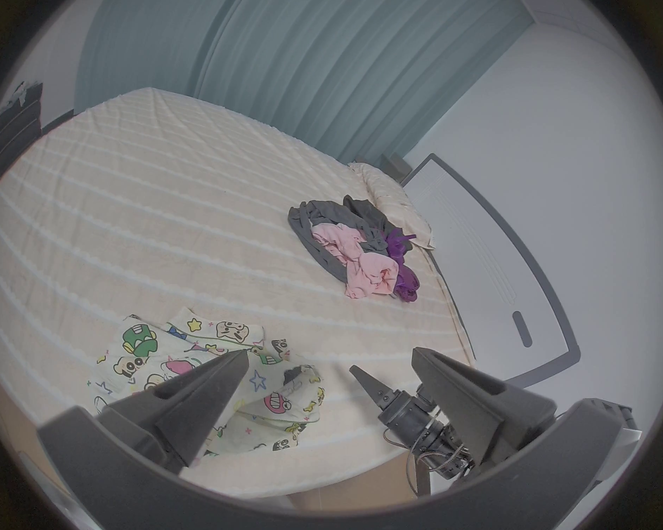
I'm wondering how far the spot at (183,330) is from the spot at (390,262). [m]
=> About 0.499 metres
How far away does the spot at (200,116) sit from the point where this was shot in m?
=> About 0.579 metres
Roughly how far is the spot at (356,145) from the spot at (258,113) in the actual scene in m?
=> About 0.836 metres
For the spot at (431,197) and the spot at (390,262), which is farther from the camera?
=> The spot at (431,197)
